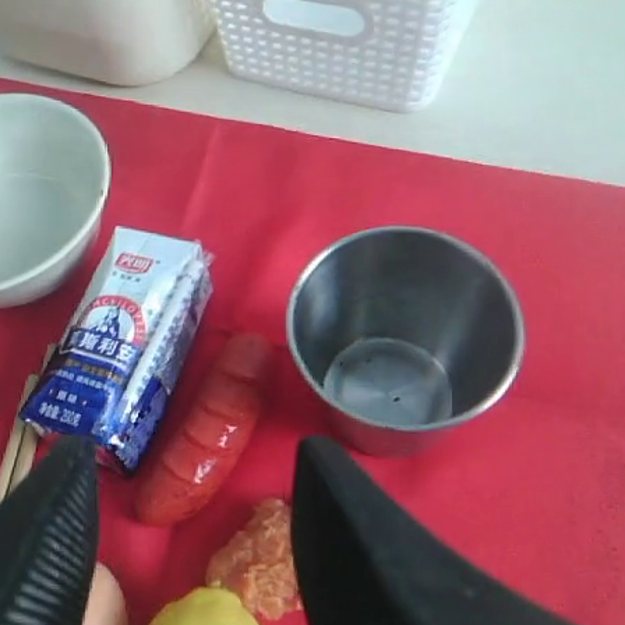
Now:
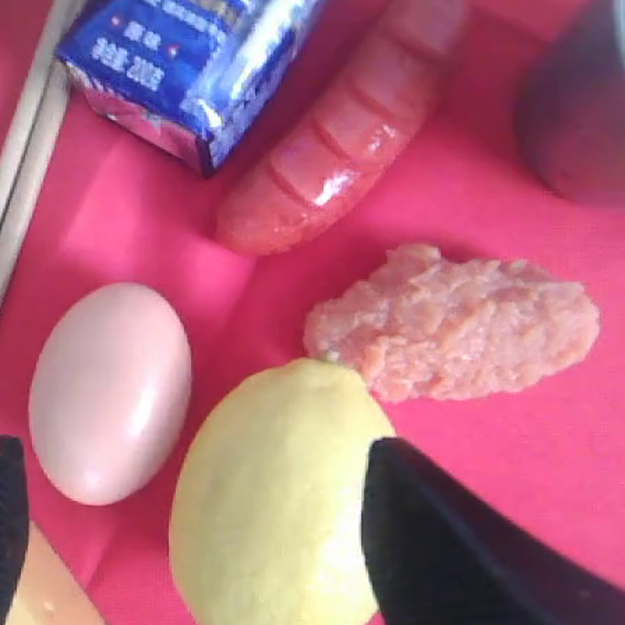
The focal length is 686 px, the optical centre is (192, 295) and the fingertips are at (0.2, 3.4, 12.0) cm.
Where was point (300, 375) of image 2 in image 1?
[190, 598]
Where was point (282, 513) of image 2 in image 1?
out of view
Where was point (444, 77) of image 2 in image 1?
[259, 390]
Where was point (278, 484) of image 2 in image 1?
out of view
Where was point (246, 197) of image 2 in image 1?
[149, 485]
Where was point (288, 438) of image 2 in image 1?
out of view
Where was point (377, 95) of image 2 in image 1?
[218, 408]
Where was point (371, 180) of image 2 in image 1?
[231, 461]
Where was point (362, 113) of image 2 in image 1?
[211, 420]
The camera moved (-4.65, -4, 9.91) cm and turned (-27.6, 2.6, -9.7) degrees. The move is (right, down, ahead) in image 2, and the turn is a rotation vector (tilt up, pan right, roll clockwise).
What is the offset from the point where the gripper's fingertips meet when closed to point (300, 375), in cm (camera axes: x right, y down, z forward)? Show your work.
Same point in image 1: (190, 598)
Lens distortion: small
Without the rotation = (190, 598) rotated by (27.6, -2.6, 9.7) degrees = (140, 245)
Parallax in x = 140 - 300 = -160 px
Pixels from centre = 140 - 192 = -52 px
Depth = (focal length × move right - pixels from centre × move ahead) / parallax = (686 × (-4.65) - (-52) × 9.91) / (-160) = (-3189.9 - (-515.32)) / (-160) = -2674.58 / (-160) = 16.7 cm
Right of the camera = (x - centre x) × depth / focal length = (300 - 192) × 16.7 / 686 = 2.6 cm
Down from the camera = (y - centre y) × depth / focal length = (375 - 295) × 16.7 / 686 = 1.9 cm
Offset = (right, down, depth) - fingertips = (2.6, 1.9, 16.7) - (0.2, 3.4, 12.0) = (2.4, -1.5, 4.7) cm
Would the fingertips close on that exact spot? no
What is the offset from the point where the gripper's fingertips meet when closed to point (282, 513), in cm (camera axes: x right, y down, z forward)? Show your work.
Same point in image 1: out of view, so can't triangulate
Estimated depth ≈ 15.0 cm
Right of the camera = (x - centre x) × depth / focal length = (282 - 192) × 15.0 / 686 = 2.0 cm
Down from the camera = (y - centre y) × depth / focal length = (513 - 295) × 15.0 / 686 = 4.8 cm
Offset = (right, down, depth) - fingertips = (2.0, 4.8, 15.0) - (0.2, 3.4, 12.0) = (1.8, 1.4, 3.0) cm
Would the fingertips close on that exact spot? no
